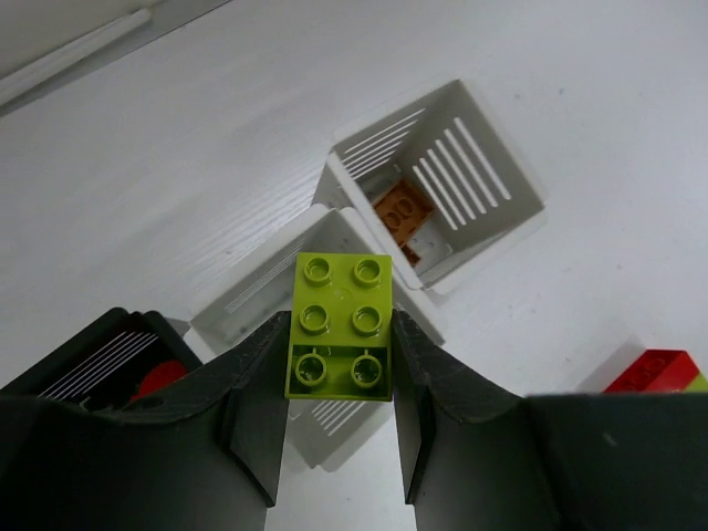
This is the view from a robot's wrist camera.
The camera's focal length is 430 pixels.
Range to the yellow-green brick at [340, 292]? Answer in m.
0.136 meters
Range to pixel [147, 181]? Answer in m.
0.270 meters
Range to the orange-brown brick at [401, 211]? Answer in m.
0.283 meters
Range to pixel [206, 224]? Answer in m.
0.274 meters
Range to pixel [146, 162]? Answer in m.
0.272 meters
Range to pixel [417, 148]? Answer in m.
0.267 meters
